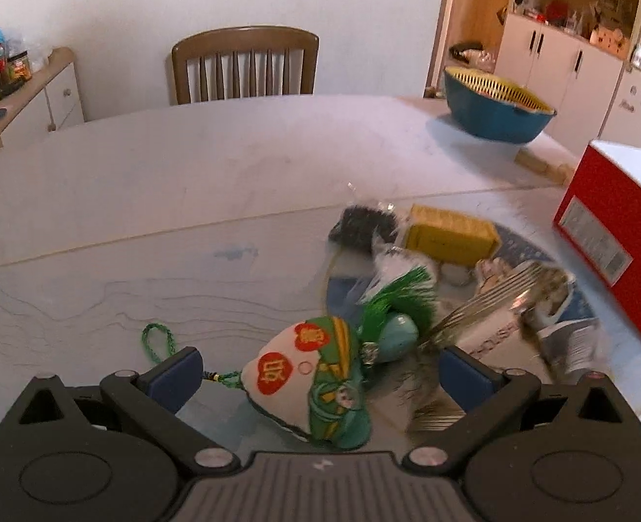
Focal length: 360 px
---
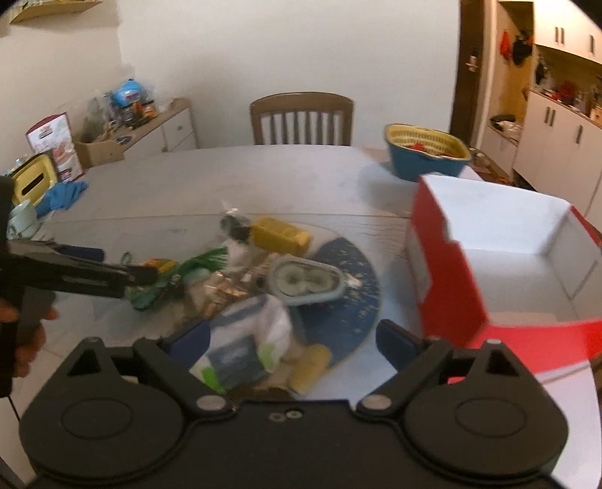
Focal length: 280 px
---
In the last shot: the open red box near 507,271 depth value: 30.1 cm
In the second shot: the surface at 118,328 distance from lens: 26.8 cm
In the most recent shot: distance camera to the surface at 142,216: 43.3 cm
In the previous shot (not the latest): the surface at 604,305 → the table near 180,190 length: 42.0 cm
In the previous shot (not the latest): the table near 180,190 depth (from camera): 33.0 cm
